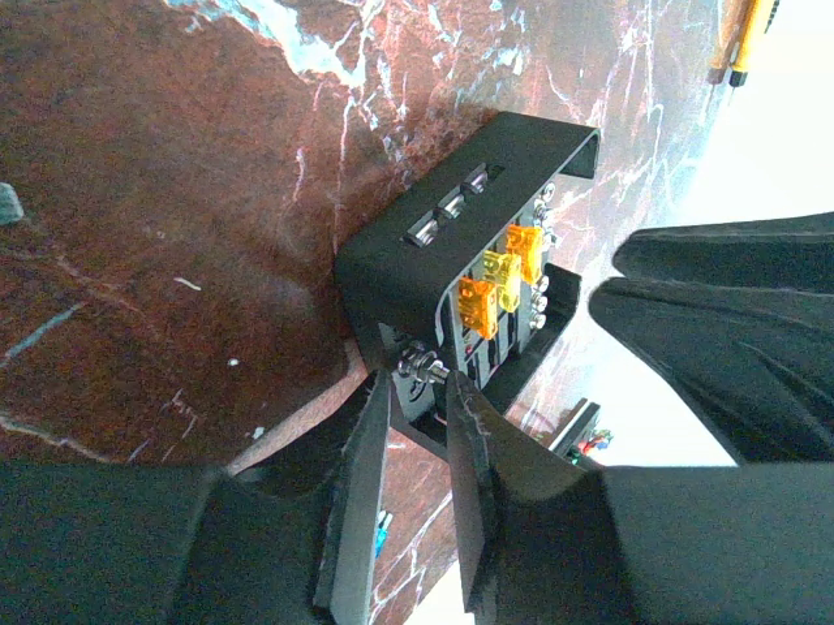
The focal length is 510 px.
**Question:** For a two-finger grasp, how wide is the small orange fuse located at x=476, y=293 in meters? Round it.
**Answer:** 0.01 m

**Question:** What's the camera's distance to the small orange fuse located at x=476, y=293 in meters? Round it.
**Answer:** 0.13 m

